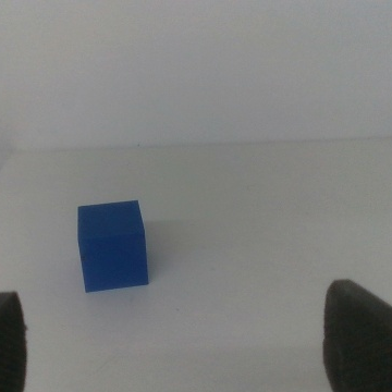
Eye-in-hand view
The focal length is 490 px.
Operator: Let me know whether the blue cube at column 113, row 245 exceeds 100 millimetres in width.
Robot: no
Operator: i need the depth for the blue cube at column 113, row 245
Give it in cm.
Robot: It's roughly 36.1 centimetres from the lens.
